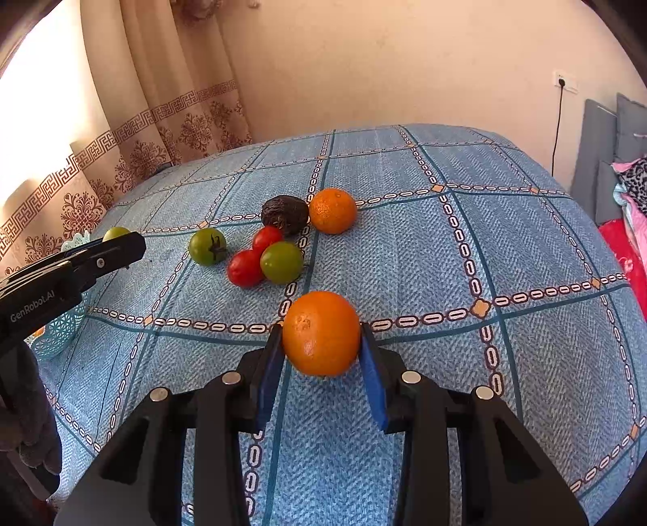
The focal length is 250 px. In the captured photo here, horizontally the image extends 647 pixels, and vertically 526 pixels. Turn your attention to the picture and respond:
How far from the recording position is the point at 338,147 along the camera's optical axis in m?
0.346

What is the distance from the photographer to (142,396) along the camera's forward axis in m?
0.127

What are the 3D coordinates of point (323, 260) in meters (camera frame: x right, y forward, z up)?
(0.002, 0.186, 0.005)

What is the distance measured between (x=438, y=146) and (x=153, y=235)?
1.293 feet

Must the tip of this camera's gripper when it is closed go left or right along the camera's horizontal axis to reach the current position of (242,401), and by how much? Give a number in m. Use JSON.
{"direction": "left", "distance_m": 0.027}

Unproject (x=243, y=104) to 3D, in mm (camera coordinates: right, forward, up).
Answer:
(-345, 901, 726)

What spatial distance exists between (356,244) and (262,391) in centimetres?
14.0

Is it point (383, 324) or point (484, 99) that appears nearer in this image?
point (383, 324)

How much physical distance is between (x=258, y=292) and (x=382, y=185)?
15.8 cm

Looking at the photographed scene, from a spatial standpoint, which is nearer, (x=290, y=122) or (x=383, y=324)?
(x=383, y=324)

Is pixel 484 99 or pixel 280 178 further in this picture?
pixel 484 99

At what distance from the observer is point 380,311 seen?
145 millimetres

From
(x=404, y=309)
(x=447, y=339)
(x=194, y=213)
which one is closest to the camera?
(x=447, y=339)

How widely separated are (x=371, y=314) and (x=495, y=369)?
0.266ft

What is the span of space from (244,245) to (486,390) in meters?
0.212

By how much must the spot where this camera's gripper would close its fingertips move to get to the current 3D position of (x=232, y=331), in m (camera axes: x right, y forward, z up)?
(-0.061, 0.028, -0.007)

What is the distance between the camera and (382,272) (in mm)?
164

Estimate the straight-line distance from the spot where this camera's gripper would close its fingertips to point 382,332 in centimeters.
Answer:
3.5

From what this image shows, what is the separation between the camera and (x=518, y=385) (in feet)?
0.285

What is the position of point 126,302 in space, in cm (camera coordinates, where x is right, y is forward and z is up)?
(-19.9, 19.6, -3.6)

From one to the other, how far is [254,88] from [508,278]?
1132 millimetres

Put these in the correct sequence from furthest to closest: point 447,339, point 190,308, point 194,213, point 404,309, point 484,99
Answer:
point 484,99 > point 194,213 > point 190,308 > point 404,309 > point 447,339

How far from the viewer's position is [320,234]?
0.682ft

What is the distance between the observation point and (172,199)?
1.057 ft

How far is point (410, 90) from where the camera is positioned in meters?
0.754

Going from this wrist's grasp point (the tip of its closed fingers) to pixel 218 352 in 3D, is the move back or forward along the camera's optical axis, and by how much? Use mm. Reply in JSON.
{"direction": "forward", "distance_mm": 19}

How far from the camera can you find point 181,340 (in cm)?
15.7
